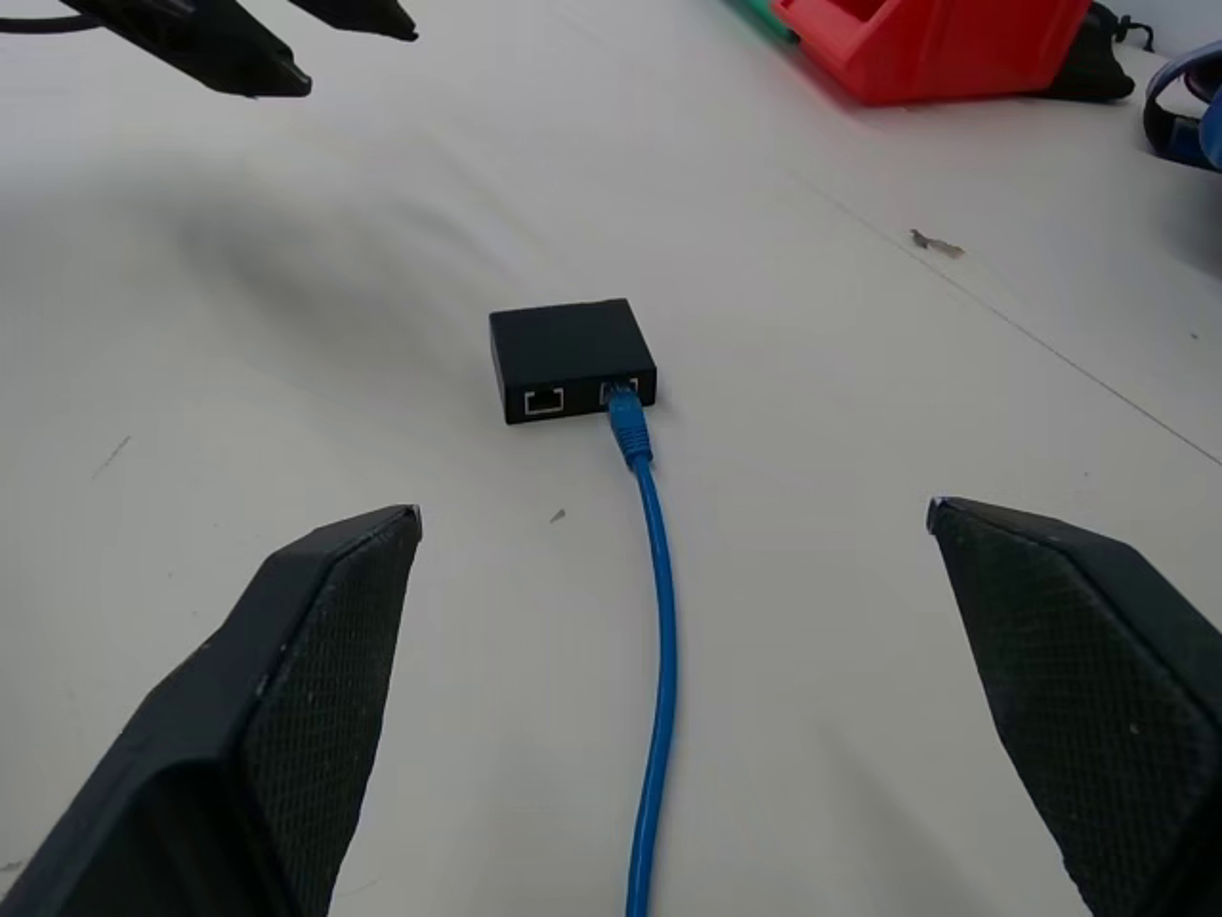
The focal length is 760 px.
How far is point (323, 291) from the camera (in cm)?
30.3
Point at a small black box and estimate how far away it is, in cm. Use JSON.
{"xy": [558, 354], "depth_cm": 25.0}
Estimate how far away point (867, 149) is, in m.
0.430
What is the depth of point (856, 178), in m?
0.404
